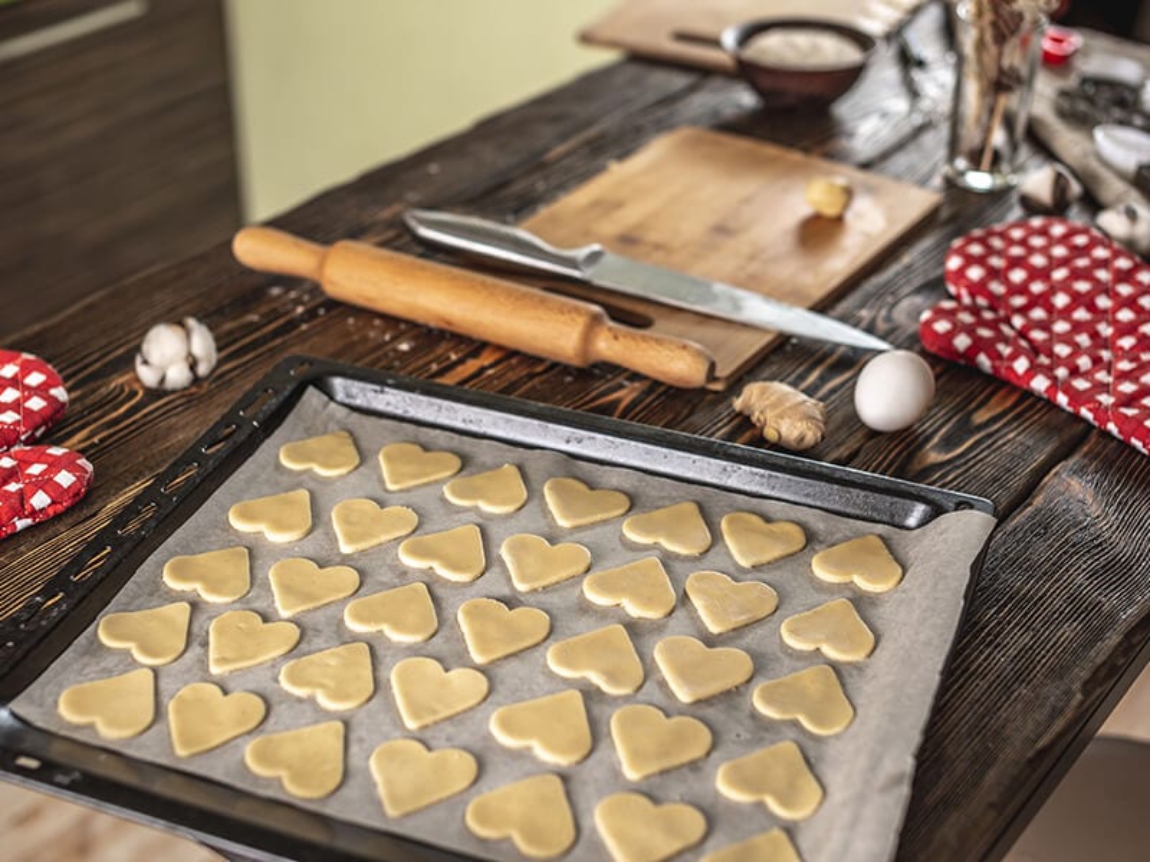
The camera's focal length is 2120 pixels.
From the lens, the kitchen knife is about 1.45 metres away.
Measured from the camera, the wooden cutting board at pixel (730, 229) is 1.54 metres away.
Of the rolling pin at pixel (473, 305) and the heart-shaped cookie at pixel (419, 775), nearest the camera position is the heart-shaped cookie.
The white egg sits 1.30 metres from the camera.
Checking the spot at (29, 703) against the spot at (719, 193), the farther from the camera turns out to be the spot at (719, 193).
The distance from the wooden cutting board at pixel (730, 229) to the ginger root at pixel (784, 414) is 0.29 metres.
